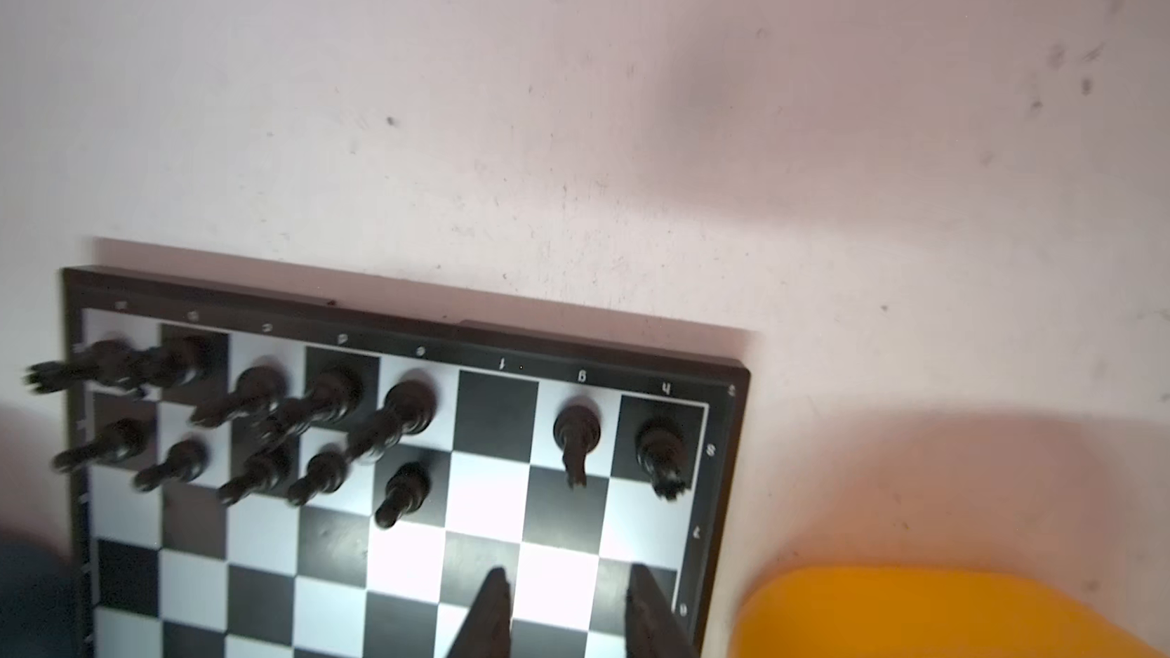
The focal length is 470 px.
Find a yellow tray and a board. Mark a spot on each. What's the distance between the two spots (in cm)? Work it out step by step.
Yellow tray: pixel (945, 656), depth ≈ 13.5 cm
Board: pixel (271, 619), depth ≈ 20.7 cm
Gap across the image ≈ 23.9 cm
Depth gap = 20.7 - 13.5 = 7.2 cm
Total distance = √(gap across the image² + depth gap²) = √(23.9² + 7.2²) = 25.0 cm
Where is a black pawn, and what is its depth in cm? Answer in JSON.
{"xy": [187, 458], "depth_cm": 19.4}
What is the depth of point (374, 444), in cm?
14.9
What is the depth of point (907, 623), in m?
0.152
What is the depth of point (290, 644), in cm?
20.8
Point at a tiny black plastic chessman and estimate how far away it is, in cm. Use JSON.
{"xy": [121, 440], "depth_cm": 19.7}
